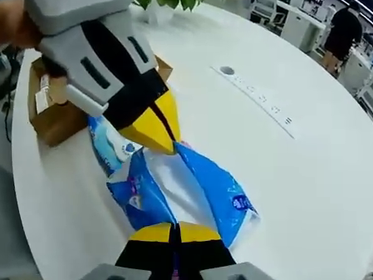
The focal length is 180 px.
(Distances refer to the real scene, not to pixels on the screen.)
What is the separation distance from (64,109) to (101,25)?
21.6cm

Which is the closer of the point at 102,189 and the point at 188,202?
the point at 188,202

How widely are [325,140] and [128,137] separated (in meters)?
0.466

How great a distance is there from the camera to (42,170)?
25.2 centimetres

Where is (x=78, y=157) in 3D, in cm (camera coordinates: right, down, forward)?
(-19.8, 3.1, 27.8)

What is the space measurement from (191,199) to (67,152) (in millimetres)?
271

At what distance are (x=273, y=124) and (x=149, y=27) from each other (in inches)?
23.91

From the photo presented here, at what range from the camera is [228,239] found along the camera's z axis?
117 mm

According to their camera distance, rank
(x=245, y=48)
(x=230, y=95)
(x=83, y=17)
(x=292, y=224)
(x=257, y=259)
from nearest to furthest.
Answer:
(x=83, y=17) → (x=257, y=259) → (x=292, y=224) → (x=230, y=95) → (x=245, y=48)

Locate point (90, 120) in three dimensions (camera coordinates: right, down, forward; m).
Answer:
(-0.167, -0.035, 0.274)

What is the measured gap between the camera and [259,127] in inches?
13.71

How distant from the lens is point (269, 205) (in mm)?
258

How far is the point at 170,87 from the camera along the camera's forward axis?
1.289 feet

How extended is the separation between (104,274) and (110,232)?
206mm

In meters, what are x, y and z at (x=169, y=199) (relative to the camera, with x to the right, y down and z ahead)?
(-0.014, 0.051, 0.144)

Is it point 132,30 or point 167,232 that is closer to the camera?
point 167,232

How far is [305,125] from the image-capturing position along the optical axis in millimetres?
369

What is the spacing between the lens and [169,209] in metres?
0.121

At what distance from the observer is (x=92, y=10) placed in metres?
0.076

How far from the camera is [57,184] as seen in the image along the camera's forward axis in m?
0.244

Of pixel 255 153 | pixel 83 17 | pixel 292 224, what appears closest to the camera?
pixel 83 17

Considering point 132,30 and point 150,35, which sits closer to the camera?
point 132,30

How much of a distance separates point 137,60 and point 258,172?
0.266 metres
